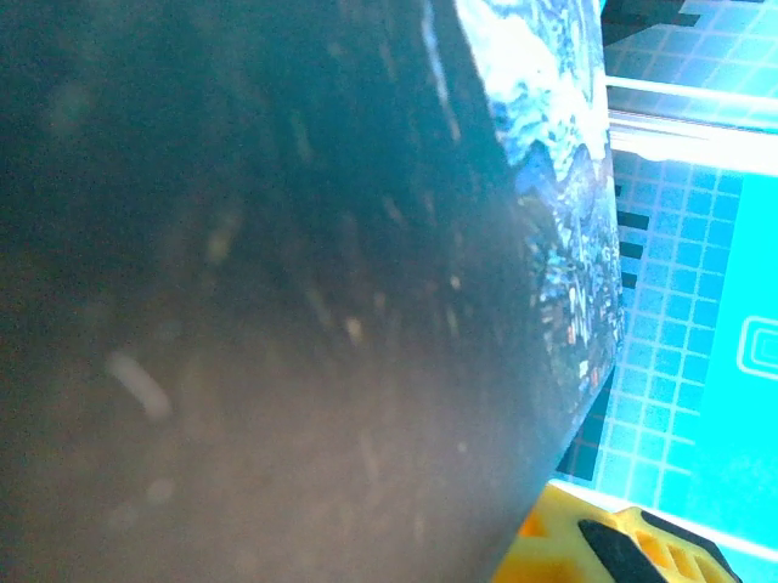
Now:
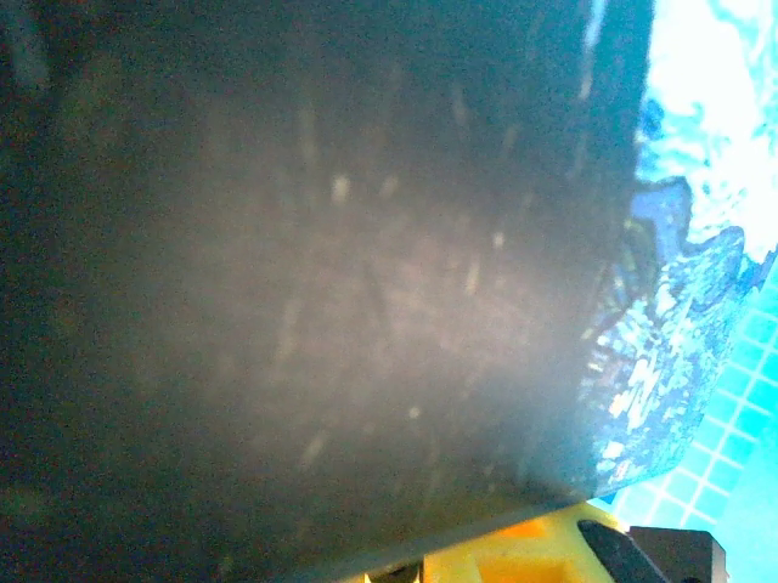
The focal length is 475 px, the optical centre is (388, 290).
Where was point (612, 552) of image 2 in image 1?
on the gripper
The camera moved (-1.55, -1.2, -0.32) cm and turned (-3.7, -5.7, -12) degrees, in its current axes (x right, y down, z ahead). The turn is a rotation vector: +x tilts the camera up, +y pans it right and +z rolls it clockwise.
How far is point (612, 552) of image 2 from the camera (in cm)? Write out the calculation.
In image 1: it moves with the camera, so can't triangulate
Depth ≈ 5.4 cm
